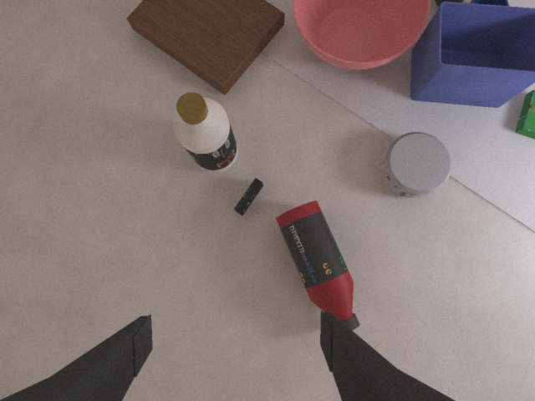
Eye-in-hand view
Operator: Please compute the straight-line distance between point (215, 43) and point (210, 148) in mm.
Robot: 197
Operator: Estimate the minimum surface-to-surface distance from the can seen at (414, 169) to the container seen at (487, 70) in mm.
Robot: 60
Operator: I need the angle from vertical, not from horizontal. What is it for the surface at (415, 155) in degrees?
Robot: 90
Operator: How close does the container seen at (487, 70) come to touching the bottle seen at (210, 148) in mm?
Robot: 261
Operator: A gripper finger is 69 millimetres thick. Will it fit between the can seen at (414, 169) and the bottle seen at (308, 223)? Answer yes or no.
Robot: yes
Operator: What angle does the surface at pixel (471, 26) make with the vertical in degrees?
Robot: 0
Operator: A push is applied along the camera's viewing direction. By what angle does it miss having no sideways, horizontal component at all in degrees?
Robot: 10
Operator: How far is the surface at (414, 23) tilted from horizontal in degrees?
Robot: 64
